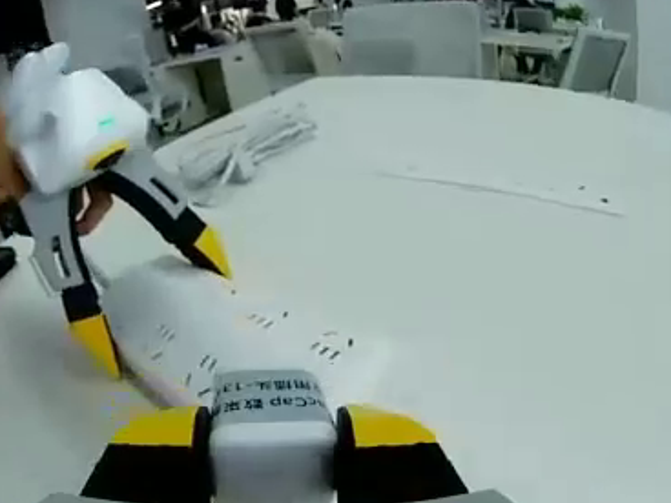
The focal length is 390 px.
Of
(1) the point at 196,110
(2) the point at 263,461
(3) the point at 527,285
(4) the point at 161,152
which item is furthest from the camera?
(1) the point at 196,110

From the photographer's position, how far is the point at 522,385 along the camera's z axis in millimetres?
192

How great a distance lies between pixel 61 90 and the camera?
0.146 metres

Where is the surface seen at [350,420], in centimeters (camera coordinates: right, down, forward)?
(0.5, 4.6, 9.8)

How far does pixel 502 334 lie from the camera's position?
226mm

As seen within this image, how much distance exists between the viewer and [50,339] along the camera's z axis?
0.254 m

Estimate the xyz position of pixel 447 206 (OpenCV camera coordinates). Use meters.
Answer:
(0.109, -0.042, 0.359)

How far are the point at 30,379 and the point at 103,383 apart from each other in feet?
0.252

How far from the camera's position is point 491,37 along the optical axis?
79.27 inches

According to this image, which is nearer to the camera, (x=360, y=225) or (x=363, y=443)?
(x=363, y=443)

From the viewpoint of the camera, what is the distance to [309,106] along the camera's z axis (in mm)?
738

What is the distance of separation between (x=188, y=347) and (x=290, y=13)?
501.8 centimetres

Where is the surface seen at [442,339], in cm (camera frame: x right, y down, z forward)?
(6.7, 5.4, 22.9)

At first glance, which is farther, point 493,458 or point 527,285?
point 527,285

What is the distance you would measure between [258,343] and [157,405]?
0.079 m

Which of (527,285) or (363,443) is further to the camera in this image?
(527,285)

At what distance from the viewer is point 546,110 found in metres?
0.596

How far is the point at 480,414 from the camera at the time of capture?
182mm

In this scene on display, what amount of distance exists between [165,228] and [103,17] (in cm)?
461.5

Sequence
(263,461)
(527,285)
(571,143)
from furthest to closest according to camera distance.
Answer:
1. (571,143)
2. (527,285)
3. (263,461)

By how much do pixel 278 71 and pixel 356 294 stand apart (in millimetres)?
1947

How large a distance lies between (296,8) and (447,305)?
5.051 m

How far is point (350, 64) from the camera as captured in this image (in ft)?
3.725
